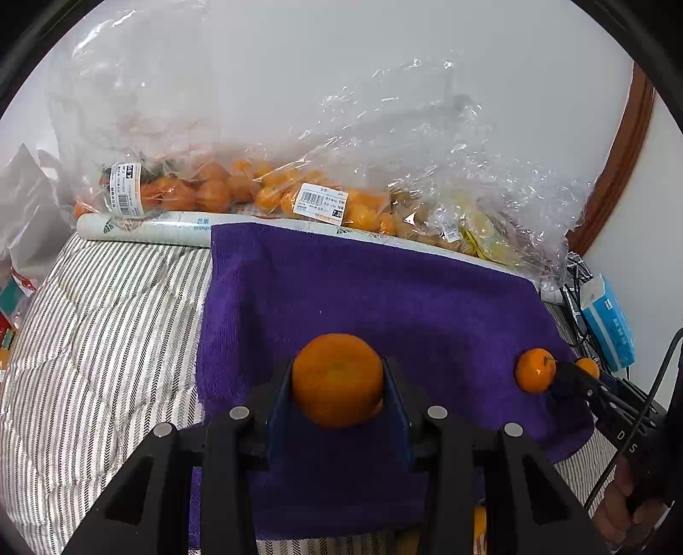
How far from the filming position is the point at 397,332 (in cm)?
21.2

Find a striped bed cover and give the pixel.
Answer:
(107, 333)

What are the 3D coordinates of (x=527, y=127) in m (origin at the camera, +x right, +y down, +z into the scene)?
(0.317, -0.283, 0.280)

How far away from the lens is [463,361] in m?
0.207

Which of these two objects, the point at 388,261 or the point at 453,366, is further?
the point at 388,261

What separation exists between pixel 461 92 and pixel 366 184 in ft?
0.695

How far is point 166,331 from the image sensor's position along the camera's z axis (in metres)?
0.167

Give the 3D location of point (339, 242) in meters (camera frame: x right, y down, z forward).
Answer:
(0.002, -0.046, 0.220)

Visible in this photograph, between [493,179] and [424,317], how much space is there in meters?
0.229

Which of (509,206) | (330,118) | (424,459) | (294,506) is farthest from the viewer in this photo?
(509,206)

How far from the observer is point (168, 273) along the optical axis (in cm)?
20.2

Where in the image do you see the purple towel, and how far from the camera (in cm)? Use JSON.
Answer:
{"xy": [384, 290], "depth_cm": 23.4}

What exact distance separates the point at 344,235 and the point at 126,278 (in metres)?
0.209

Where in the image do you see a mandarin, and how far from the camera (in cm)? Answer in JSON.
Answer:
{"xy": [337, 380], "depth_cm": 9.6}

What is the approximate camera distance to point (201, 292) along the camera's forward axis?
198 mm

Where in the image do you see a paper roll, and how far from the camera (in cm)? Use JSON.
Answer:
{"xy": [150, 229], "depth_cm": 20.0}

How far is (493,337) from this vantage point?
0.233 meters

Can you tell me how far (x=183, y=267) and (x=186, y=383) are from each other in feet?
0.369

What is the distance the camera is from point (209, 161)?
25.7 cm

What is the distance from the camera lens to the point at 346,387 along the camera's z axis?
95mm

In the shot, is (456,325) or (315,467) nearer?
(315,467)
